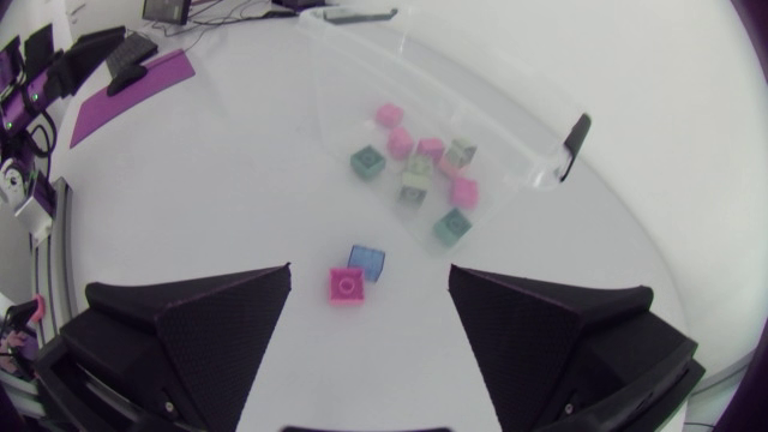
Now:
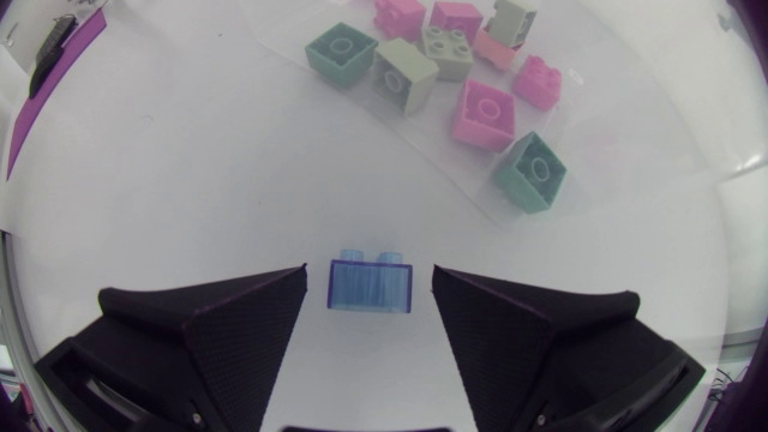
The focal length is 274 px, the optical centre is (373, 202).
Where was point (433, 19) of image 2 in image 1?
[418, 150]
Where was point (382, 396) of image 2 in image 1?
[362, 328]
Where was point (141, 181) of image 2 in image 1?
[242, 199]
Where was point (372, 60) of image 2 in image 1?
[383, 169]
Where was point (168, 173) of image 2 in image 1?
[264, 199]
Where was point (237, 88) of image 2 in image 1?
[309, 167]
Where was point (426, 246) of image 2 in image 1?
[394, 259]
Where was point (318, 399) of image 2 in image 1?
[327, 324]
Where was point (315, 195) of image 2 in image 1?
[345, 227]
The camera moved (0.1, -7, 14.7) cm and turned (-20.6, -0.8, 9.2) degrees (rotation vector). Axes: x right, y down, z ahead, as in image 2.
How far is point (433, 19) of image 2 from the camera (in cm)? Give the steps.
Same point in image 1: (418, 150)
Lens distortion: too large to triangulate
Depth ≈ 15.7 cm
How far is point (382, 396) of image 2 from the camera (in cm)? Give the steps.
Same point in image 1: (362, 328)
Lens distortion: too large to triangulate
Depth ≈ 11.1 cm
